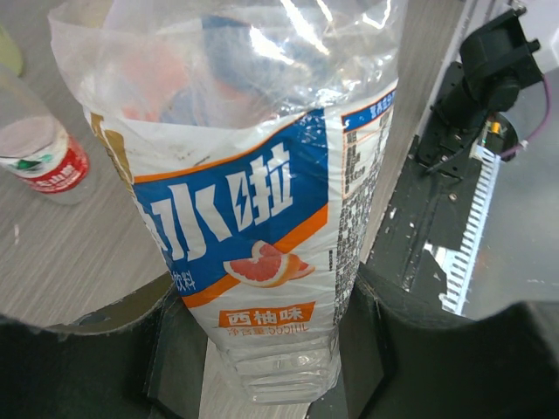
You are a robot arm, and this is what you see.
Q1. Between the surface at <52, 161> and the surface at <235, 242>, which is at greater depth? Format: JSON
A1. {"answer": "surface at <52, 161>"}

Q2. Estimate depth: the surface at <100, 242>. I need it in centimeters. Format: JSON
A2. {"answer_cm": 38.6}

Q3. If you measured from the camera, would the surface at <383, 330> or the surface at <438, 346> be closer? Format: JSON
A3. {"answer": "surface at <438, 346>"}

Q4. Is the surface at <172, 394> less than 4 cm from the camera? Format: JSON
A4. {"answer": false}

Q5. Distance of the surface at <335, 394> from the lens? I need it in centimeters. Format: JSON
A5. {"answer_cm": 36.2}

